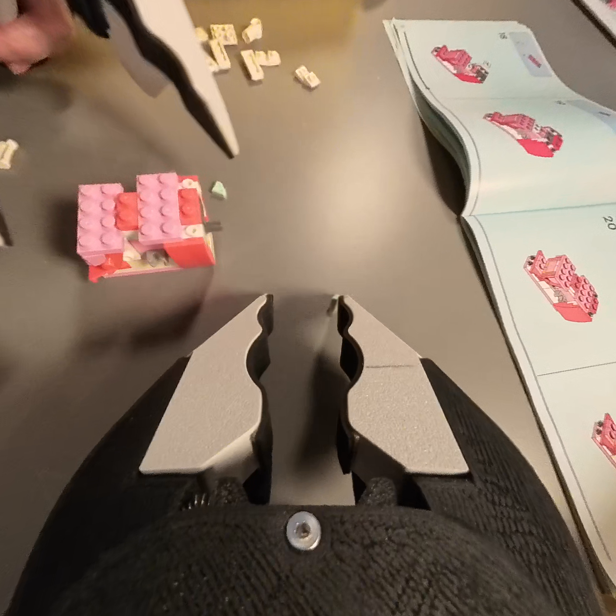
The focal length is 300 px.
Question: How far does point (384, 311) sit from point (442, 345)?
[1] 6 centimeters [2] 4 centimeters
Answer: 2

Question: If I drew a straight line from point (303, 438) to point (212, 482), how long would it be?
[1] 8 centimeters [2] 16 centimeters [3] 2 centimeters [4] 4 centimeters
Answer: 1

Question: Estimate depth: point (442, 345).
[1] 16 centimeters [2] 88 centimeters [3] 28 centimeters [4] 50 centimeters
Answer: 1

Question: Point (384, 311) is less than 8 centimeters from camera, true?
[1] No [2] Yes
Answer: 1

Question: How much farther from the viewer is point (303, 438) than point (346, 413)?
[1] 11 centimeters [2] 19 centimeters [3] 6 centimeters
Answer: 3

